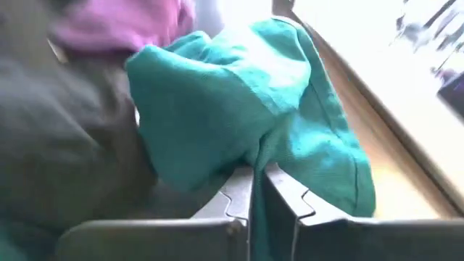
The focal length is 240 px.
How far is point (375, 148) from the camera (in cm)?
33.3
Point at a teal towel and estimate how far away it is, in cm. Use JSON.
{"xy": [235, 100], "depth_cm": 9.8}
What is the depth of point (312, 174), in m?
0.116
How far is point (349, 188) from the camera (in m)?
0.122
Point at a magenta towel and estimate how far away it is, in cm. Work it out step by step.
Location: (104, 25)
Opposite edges: (54, 26), (192, 26)
Size in pixels = 192 - 54 = 138 px
Actual size ≈ 15.6 cm
Depth = focal length · actual size / size in pixels = 240 · 15.6 / 138 = 27.1 cm
